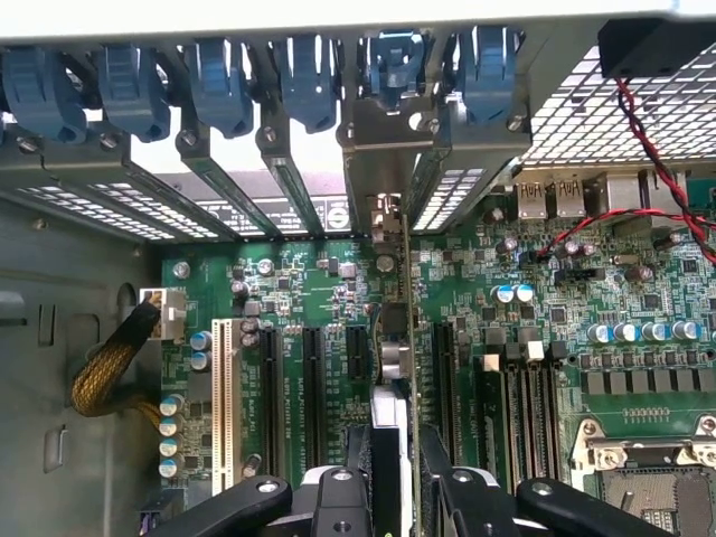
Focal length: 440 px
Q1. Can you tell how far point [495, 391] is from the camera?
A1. About 200 mm from the camera.

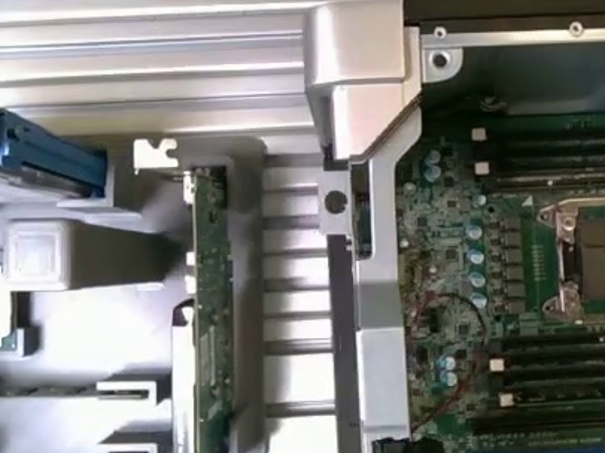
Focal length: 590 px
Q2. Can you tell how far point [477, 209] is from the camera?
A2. About 353 mm from the camera.

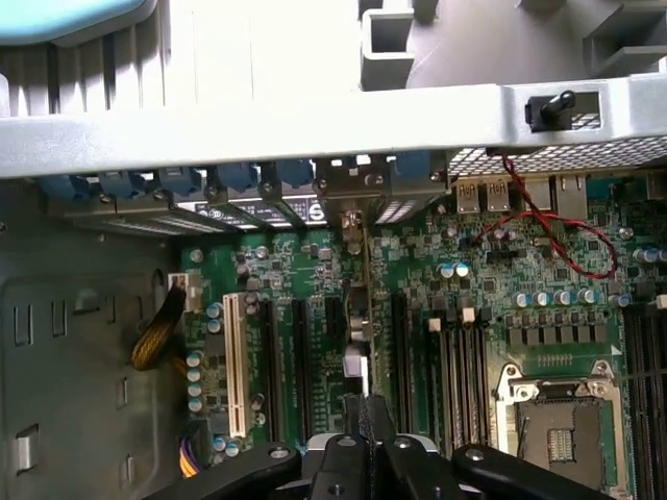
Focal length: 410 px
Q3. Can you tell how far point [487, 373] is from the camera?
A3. About 252 mm from the camera.

